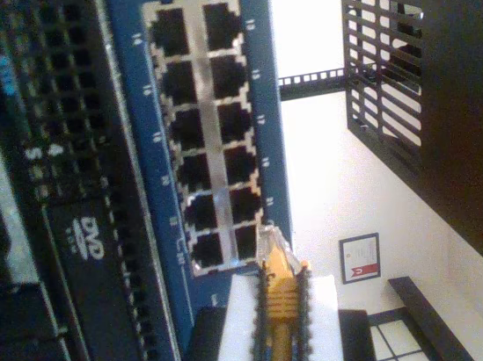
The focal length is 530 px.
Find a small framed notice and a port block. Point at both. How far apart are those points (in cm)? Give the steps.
Small framed notice: pixel (359, 259), depth ≈ 402.8 cm
Port block: pixel (204, 138), depth ≈ 15.7 cm
Difference in the image plane ≈ 87.4 cm
Depth difference = 402.8 - 15.7 = 387.1 cm
Distance = √(difference in the image plane² + depth difference²) = √(87.4² + 387.1²) = 396.8 cm
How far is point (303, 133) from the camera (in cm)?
346.5
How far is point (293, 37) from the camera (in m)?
2.586
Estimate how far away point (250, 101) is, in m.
0.157
